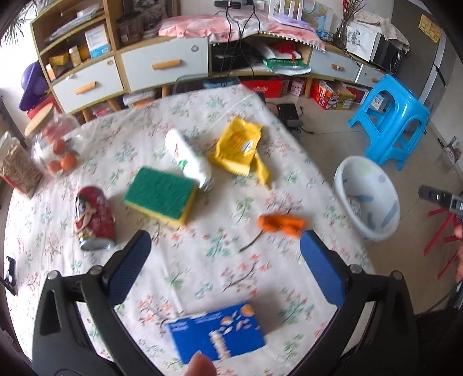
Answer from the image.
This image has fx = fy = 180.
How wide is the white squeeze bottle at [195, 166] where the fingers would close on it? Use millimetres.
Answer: Roughly 31 mm
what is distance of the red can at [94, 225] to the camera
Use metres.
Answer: Roughly 0.172 m
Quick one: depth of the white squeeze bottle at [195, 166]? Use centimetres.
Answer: Roughly 23.4 cm
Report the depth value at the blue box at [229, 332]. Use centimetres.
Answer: Roughly 13.2 cm
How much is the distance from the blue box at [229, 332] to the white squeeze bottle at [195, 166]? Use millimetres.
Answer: Roughly 205 mm
